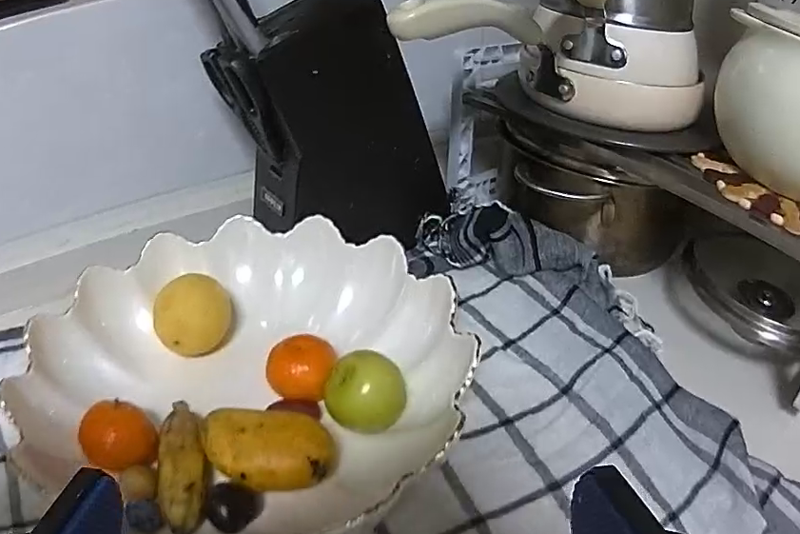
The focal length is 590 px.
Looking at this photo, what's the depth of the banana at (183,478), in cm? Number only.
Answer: 30.1
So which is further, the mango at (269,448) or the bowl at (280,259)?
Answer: bowl
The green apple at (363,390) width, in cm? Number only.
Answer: 4.7
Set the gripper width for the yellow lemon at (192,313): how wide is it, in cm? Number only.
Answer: 5.8
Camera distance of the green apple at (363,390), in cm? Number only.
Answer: 33.4
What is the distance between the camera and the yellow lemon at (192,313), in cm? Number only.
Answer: 39.2
